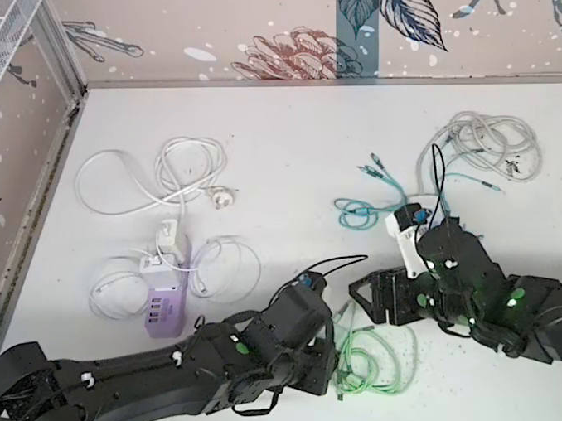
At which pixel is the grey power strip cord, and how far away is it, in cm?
(506, 146), 113.2 cm
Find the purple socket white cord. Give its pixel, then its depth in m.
(190, 169), 1.103 m
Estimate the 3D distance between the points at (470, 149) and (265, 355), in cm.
60.3
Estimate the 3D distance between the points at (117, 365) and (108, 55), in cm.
86.3
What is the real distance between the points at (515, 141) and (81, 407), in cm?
89.7
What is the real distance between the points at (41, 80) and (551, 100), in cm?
103.1
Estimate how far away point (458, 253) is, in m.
0.64
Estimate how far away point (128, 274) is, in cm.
96.3
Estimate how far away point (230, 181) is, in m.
1.09
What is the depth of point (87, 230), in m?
1.04
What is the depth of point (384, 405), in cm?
83.6
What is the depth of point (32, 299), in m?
0.95
